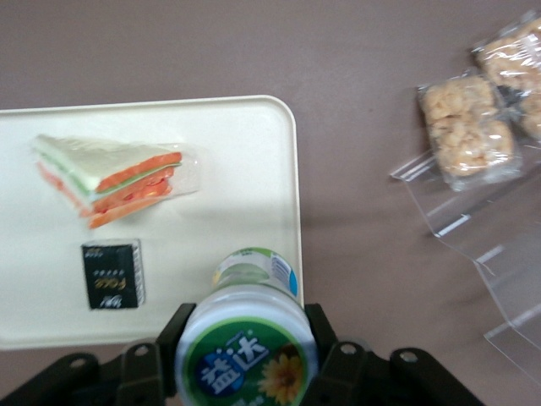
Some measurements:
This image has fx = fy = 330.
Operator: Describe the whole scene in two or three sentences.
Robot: A black gripper is at the bottom of the view, around a white container with a green label. Behind it, a pale tray holds a wrapped sandwich wedge and a small dark packet on a greyish-brown surface. To the right are clear-wrapped, light brown snacks and a clear plastic container.
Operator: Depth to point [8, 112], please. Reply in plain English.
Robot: 347mm, roughly.
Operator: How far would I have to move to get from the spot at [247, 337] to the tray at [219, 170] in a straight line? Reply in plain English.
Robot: It comes to 262mm.
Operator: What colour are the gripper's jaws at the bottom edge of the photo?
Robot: Black
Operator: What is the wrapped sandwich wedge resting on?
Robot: The sandwich wedge is resting on the pale tray.
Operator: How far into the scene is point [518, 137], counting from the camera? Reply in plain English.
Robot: About 339mm from the camera.
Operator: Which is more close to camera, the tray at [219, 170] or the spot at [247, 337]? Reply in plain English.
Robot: The spot at [247, 337], by the look of it.
